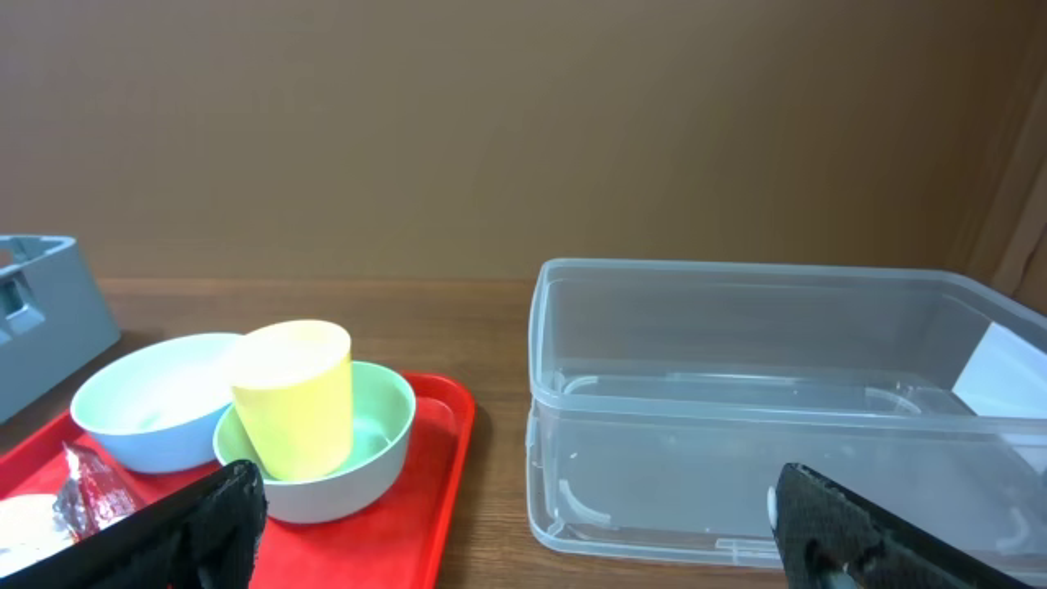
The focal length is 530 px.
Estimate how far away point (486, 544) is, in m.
0.302
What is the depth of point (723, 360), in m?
0.446
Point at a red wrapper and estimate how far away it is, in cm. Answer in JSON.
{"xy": [95, 501], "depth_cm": 29.0}
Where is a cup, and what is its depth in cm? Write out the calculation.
Pixel: (288, 368)
Endpoints: (234, 402), (351, 398)
Span in the image = √((351 - 234)² + (402 - 398)²) = 117 px
True span ≈ 6.4 cm
Distance from the camera = focal length × true span / span in the image = 530 × 6.4 / 117 = 29.0 cm
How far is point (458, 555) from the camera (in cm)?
29.4
